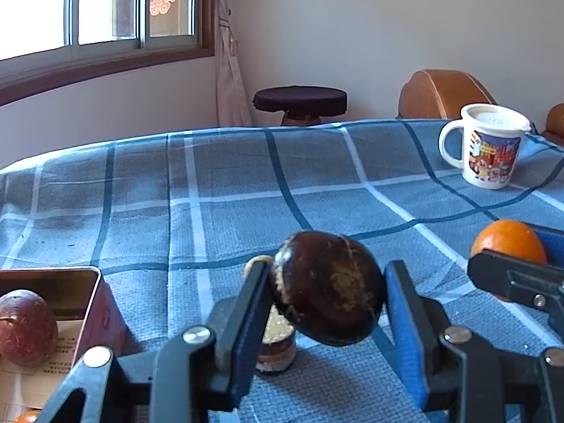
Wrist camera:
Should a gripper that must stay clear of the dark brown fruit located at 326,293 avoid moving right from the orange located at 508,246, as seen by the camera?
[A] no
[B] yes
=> [A] no
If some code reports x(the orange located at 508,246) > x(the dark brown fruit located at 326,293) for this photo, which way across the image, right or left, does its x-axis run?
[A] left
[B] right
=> [B] right
